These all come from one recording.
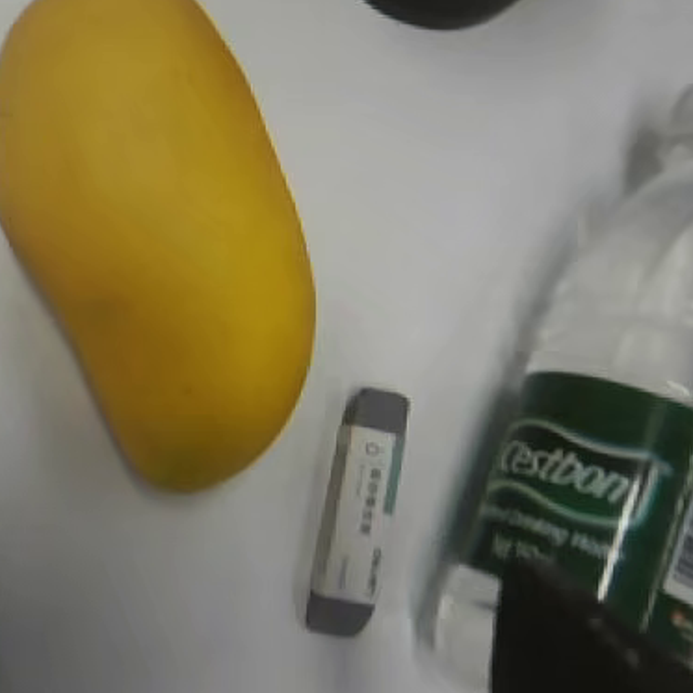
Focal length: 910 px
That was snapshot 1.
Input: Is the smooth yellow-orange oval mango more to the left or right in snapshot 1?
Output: left
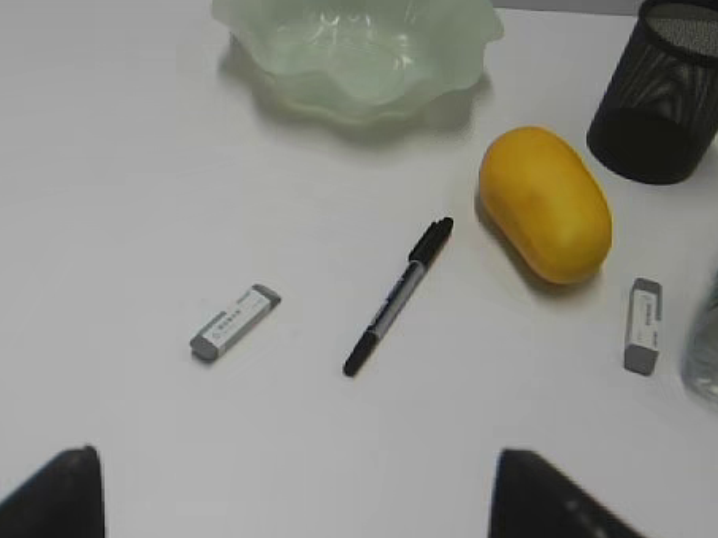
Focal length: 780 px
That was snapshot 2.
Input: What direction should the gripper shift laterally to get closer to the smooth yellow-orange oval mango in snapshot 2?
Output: right
